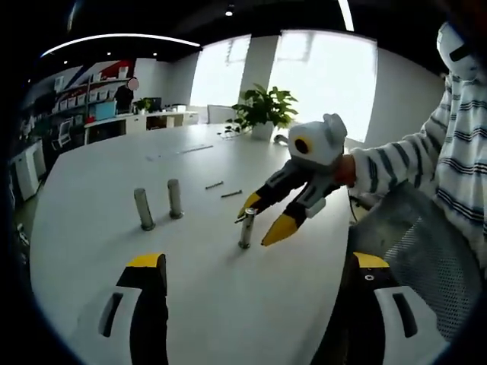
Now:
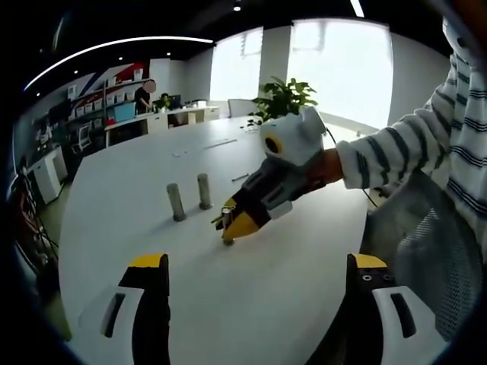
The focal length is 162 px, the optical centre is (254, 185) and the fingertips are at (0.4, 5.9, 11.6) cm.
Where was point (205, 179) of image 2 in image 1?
[176, 185]
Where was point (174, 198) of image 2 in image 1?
[141, 205]
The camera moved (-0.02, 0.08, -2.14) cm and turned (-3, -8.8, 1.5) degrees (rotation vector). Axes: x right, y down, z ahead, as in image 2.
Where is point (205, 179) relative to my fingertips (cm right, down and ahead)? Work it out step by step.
Same point in image 1: (176, 185)
Lens distortion: small
With the camera's turn undone = (176, 185) rotated by (3, 8.8, -1.5) degrees = (205, 178)
Disparity in y = 178 - 179 = -1 px, too small to triangulate
Depth ~ 26.3 cm
Right of the camera ~ -8.4 cm
Down from the camera ~ -1.1 cm
Offset = (right, down, depth) - fingertips = (-8.4, -1.1, 26.3) - (0.4, 5.9, 11.6) = (-8.8, -7.0, 14.7) cm
Between the fingers? no
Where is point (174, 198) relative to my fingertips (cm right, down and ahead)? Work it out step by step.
Same point in image 1: (141, 205)
Lens distortion: too large to triangulate
Depth ~ 23.5 cm
Right of the camera ~ -12.9 cm
Down from the camera ~ 2.0 cm
Offset = (right, down, depth) - fingertips = (-12.9, 2.0, 23.5) - (0.4, 5.9, 11.6) = (-13.3, -3.9, 11.9) cm
Between the fingers? no
